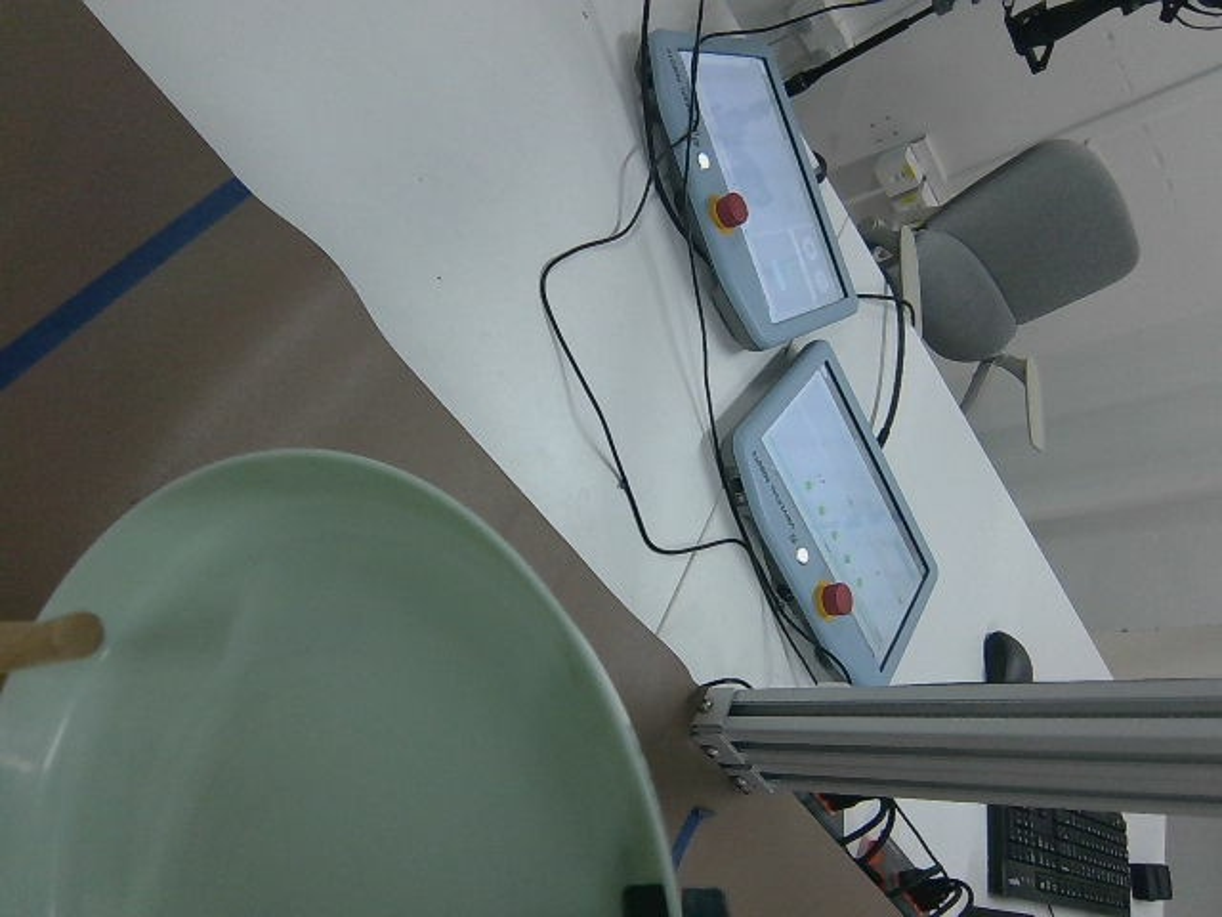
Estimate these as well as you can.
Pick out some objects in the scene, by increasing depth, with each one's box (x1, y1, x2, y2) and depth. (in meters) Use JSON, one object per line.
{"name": "wooden stick", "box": [0, 611, 103, 672], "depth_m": 0.164}
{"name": "aluminum profile beam", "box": [693, 680, 1222, 816], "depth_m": 0.356}
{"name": "black keyboard", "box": [989, 806, 1130, 915], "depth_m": 1.052}
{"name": "black computer mouse", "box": [983, 630, 1033, 684], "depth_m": 1.068}
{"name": "gray office chair", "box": [892, 139, 1138, 449], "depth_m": 1.598}

